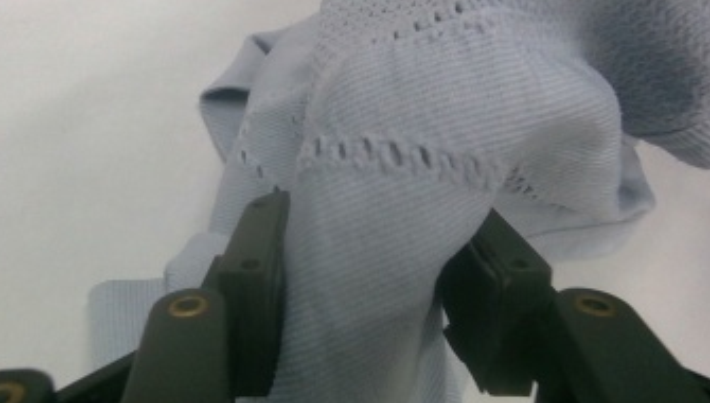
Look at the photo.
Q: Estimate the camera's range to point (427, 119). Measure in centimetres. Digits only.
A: 8
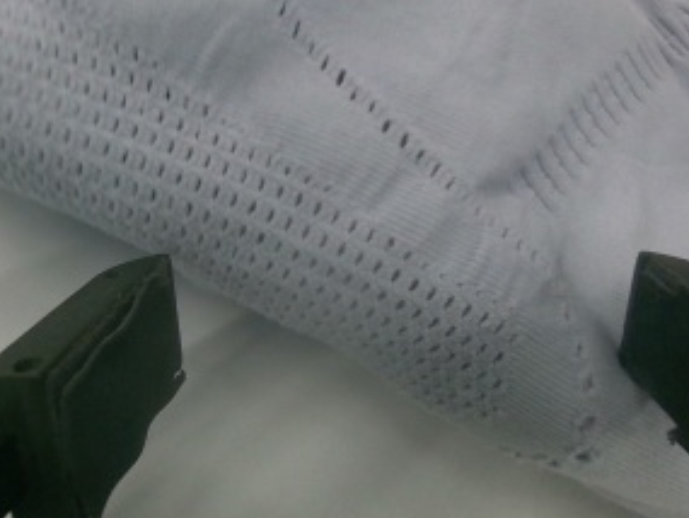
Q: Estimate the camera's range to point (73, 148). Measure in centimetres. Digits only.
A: 8
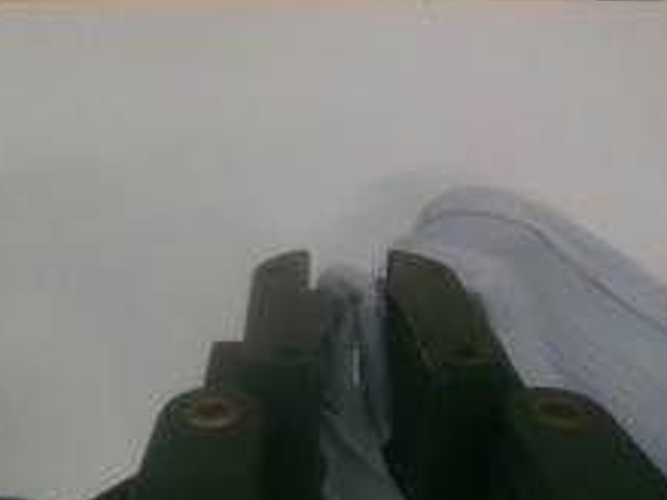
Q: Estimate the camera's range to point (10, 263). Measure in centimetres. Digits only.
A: 20
